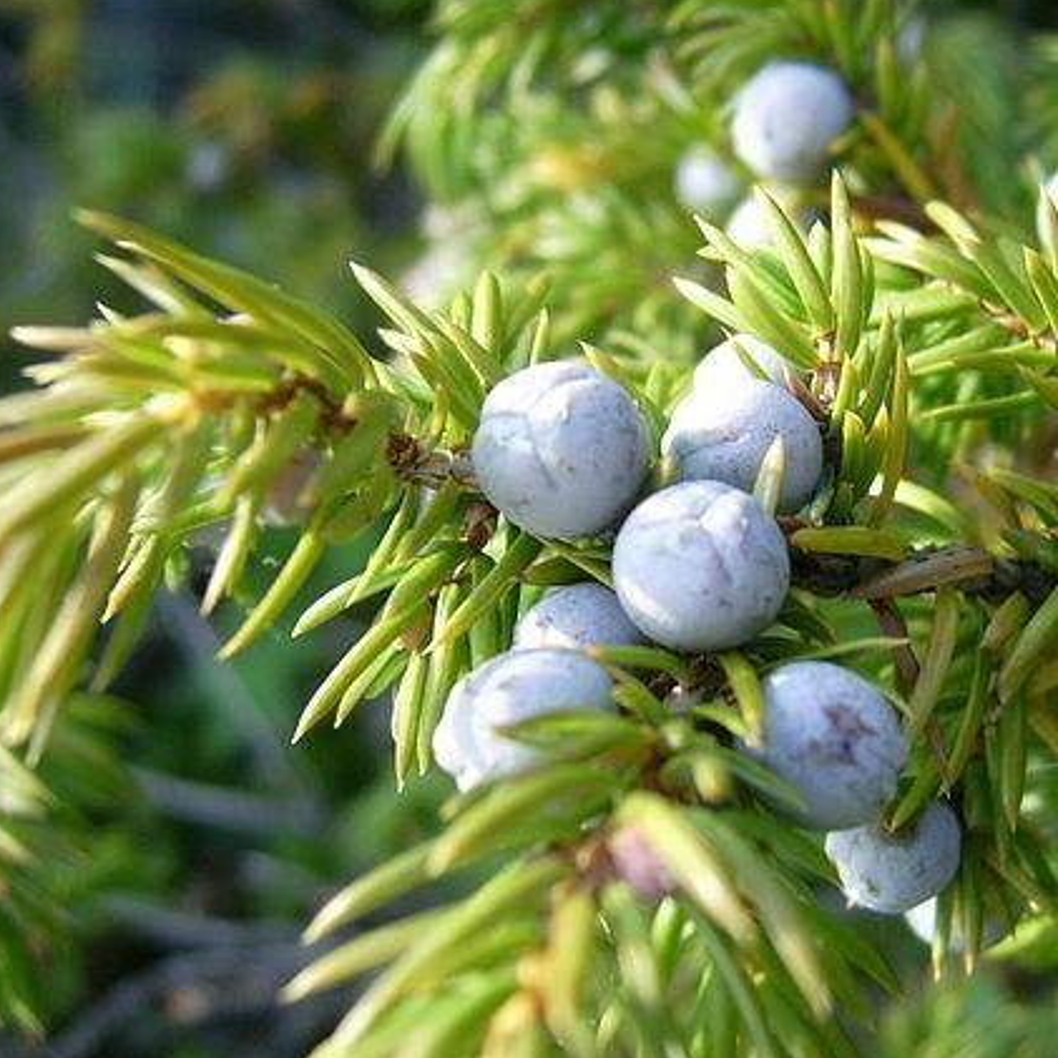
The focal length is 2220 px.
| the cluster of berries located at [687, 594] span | 3 cm |
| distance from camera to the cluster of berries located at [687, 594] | 9 cm |
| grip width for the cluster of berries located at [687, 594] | 2 cm |
